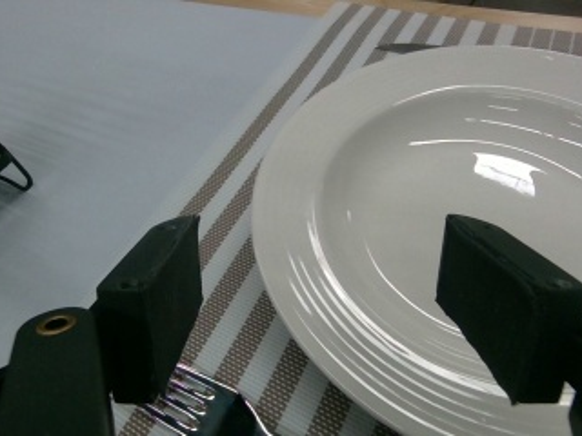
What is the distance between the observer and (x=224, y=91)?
0.29 m

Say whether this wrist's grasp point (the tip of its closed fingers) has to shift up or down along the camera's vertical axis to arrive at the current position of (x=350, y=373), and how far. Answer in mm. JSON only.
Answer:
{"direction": "down", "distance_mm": 43}

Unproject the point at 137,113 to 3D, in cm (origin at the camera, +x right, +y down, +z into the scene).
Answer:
(-11.2, -7.6, 28.6)

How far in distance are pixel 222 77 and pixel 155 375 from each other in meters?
0.27

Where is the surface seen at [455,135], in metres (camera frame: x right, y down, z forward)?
(0.090, -0.045, 0.217)

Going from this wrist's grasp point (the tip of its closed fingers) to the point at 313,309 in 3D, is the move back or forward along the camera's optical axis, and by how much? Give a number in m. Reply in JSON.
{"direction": "forward", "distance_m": 0.034}

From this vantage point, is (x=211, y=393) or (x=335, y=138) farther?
(x=335, y=138)

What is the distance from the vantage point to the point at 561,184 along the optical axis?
0.643ft

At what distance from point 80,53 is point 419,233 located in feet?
1.09

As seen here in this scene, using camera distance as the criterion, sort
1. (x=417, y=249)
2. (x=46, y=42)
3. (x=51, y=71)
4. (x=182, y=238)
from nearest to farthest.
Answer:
(x=182, y=238) < (x=417, y=249) < (x=51, y=71) < (x=46, y=42)

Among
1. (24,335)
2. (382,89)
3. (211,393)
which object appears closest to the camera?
(24,335)

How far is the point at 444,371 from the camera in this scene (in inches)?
5.26

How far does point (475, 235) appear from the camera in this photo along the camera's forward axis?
3.45 inches

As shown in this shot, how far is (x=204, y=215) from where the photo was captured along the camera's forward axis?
0.22m

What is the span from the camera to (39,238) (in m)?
0.23

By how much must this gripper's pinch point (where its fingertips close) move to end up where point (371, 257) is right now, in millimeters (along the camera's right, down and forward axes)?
(30, 10, 74)

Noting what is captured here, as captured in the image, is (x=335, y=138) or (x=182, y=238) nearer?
(x=182, y=238)

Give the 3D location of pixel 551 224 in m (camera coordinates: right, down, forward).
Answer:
(0.123, 0.003, 0.185)

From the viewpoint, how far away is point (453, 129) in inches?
8.55

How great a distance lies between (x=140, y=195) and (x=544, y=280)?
217 mm

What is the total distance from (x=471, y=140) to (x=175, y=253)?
0.617 feet

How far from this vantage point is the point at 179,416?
157 millimetres

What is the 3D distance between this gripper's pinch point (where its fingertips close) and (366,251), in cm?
8.1

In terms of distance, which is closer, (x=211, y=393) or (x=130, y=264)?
(x=130, y=264)

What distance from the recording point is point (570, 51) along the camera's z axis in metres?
0.27

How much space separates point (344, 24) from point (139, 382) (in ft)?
1.06

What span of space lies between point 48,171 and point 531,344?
0.935 ft
